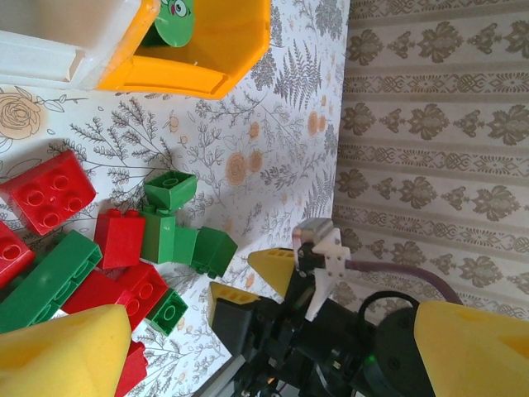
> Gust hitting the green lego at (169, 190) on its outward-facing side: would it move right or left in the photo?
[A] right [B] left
A
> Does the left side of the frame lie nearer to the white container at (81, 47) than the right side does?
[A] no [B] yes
B
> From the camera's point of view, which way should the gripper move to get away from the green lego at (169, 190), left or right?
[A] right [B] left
A
